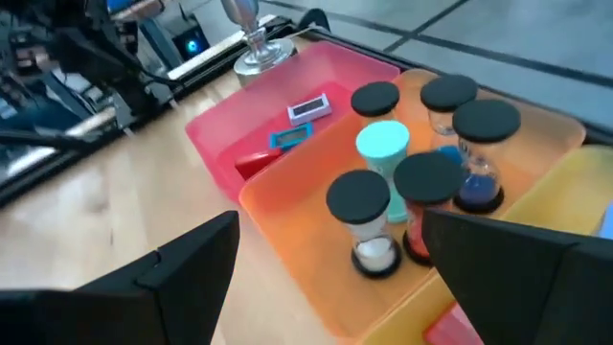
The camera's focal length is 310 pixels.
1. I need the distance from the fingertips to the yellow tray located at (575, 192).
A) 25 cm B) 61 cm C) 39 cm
A
